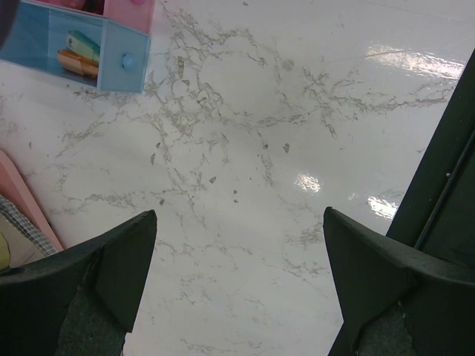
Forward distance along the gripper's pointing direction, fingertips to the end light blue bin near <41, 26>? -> 334 millimetres or so.
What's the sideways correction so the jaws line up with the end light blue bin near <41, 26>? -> 273 millimetres left or so.
